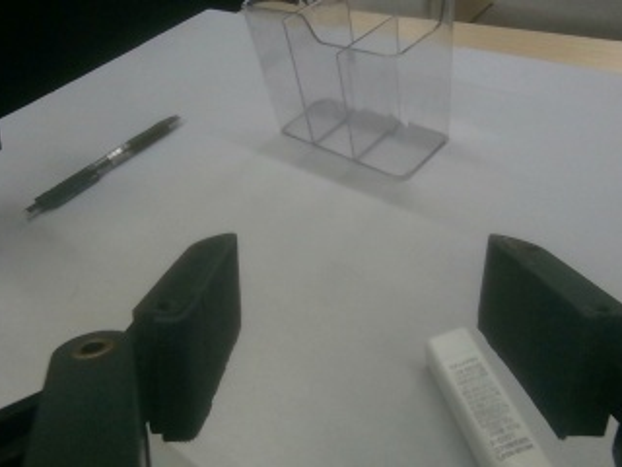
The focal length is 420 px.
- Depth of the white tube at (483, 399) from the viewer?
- Approximately 6.2 inches.
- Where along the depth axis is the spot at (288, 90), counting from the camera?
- Approximately 12.0 inches.
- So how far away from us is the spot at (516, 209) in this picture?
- Approximately 9.7 inches.
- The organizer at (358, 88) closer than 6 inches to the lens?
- No.
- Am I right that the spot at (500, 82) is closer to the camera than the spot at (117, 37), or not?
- Yes.
